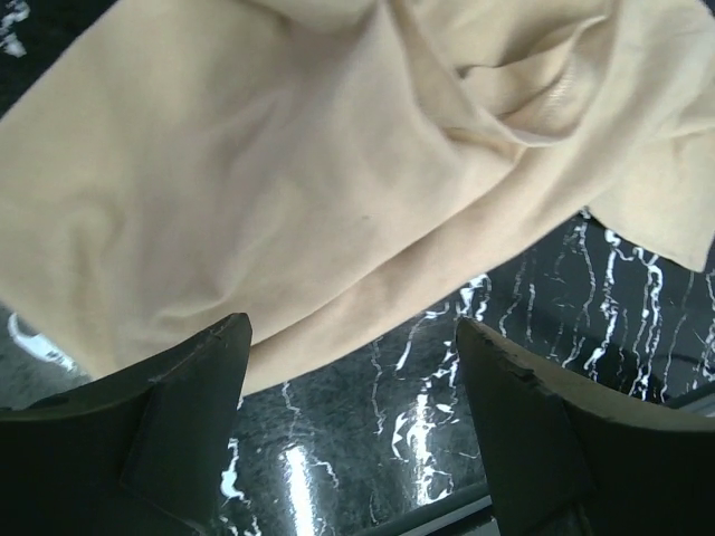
### Please find the distance between the cloth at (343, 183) and the gripper's fingertips. In centimeters, please. Digits only.
5.6

